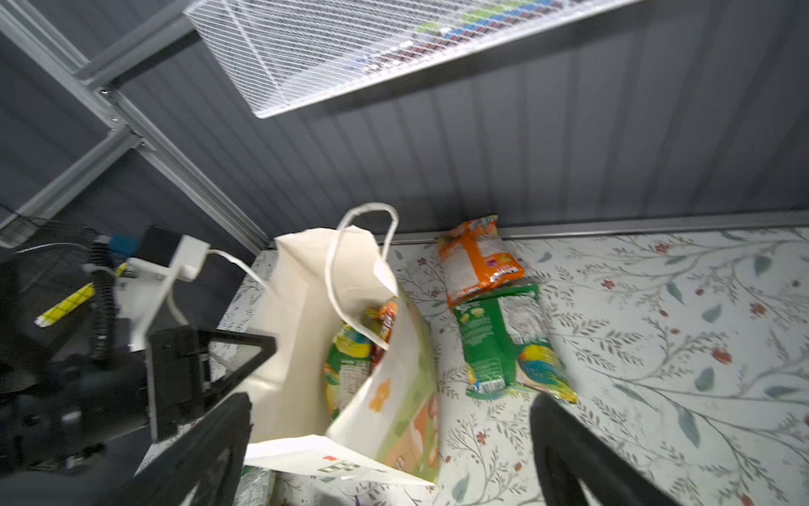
Relative to the teal packet at (510, 355), does the gripper go away from or toward it when sliding slightly left in the camera's view?
1) away from 2) toward
1
If the teal packet at (510, 355) is the target, is a rightward correction in the camera view the wrong move?
1) no 2) yes
1
Using the usual image convention with the origin at the top-left corner, which has a smaller row index: the orange snack packet at (478, 264) or the teal packet at (510, 355)?
1) the teal packet 2) the orange snack packet
2
Is 'go right' good advice for getting the gripper to the orange snack packet at (478, 264), judging by the camera view?
1) no 2) yes
2
